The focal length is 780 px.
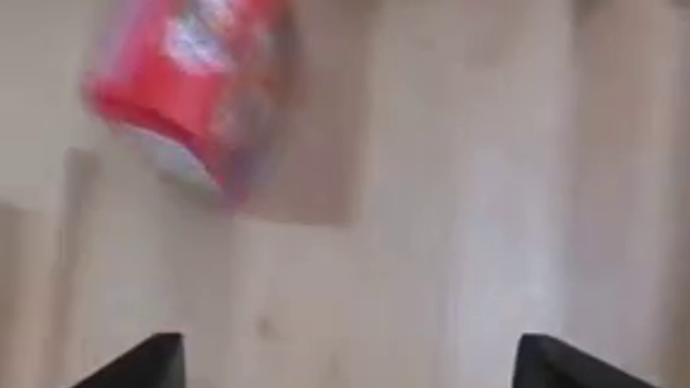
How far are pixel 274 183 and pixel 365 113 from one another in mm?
52

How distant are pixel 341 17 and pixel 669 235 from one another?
0.174m

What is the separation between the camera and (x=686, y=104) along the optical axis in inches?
14.08

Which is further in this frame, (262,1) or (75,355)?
(75,355)

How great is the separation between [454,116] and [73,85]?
177 millimetres

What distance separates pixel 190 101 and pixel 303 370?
151 millimetres

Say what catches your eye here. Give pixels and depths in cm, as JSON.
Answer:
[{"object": "red box", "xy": [197, 41], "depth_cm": 22.8}]

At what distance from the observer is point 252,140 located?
30.6 cm

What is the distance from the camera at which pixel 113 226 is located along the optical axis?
345mm

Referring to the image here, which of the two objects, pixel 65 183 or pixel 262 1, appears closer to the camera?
pixel 262 1

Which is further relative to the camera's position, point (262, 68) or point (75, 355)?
point (75, 355)

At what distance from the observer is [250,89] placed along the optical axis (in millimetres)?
263

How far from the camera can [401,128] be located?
1.164 feet

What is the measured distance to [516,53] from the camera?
0.362 meters

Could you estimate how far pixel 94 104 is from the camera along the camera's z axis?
23.0 cm

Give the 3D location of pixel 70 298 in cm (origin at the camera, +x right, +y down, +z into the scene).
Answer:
(-12.4, 4.7, 33.9)

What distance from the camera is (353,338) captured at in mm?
336

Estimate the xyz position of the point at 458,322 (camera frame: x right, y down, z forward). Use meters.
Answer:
(0.048, 0.056, 0.338)
